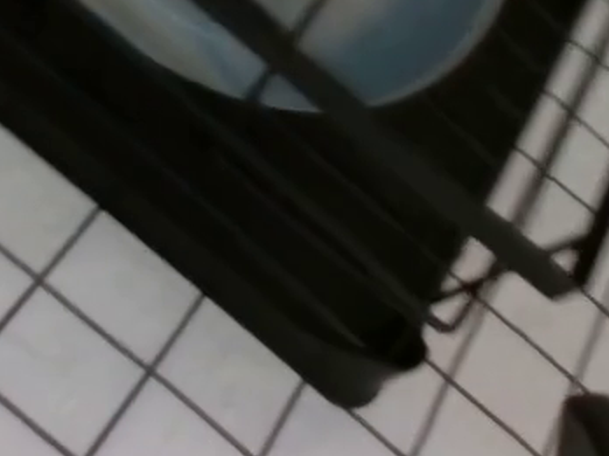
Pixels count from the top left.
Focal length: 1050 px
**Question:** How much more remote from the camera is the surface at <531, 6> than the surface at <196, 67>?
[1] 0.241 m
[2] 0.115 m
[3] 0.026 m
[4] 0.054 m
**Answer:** [2]

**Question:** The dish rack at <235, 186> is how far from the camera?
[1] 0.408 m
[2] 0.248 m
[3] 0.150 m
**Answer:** [1]

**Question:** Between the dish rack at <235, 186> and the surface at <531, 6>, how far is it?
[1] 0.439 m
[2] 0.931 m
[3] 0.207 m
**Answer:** [3]

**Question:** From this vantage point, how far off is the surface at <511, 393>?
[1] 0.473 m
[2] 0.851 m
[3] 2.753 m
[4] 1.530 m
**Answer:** [1]

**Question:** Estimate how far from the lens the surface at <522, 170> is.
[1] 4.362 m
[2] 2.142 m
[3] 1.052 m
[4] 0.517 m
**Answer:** [4]

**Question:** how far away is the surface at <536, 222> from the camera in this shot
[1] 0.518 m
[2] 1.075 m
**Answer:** [1]

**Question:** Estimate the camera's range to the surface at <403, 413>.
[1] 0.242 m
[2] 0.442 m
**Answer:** [2]

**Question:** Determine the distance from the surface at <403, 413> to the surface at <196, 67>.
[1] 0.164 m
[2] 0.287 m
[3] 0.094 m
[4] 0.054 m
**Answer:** [1]

